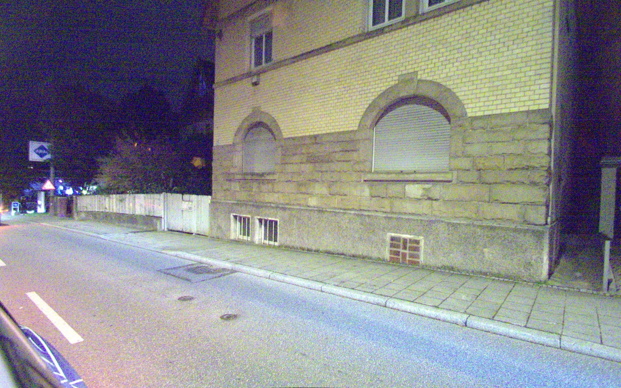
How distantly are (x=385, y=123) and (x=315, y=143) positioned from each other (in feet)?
5.91

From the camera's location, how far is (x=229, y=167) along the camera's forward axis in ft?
33.9

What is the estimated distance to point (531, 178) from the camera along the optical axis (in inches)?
199

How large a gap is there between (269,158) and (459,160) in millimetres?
5294

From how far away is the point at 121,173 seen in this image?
16.3 m

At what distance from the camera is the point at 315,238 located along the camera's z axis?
7865 mm

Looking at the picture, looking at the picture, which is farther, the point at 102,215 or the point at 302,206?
the point at 102,215

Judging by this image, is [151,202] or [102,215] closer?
[151,202]

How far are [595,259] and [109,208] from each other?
781 inches

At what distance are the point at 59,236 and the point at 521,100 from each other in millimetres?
16138

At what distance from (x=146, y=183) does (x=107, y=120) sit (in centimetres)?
1564

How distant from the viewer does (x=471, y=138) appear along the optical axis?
5616 millimetres

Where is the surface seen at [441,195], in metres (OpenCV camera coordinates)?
(2.50, 0.04, 5.96)

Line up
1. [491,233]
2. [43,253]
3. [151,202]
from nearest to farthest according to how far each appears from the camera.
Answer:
[491,233]
[43,253]
[151,202]

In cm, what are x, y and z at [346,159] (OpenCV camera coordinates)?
(93, -73, 737)

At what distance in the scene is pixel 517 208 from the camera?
5184 millimetres

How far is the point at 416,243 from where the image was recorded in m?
6.17

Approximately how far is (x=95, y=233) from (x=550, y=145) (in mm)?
14779

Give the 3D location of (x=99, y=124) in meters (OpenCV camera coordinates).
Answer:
(-17.97, -5.75, 28.13)

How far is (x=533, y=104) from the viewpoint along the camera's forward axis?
16.6 ft

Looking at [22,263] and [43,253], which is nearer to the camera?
[22,263]

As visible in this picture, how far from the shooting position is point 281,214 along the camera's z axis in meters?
8.67

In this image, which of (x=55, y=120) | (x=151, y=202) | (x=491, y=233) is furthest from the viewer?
(x=55, y=120)
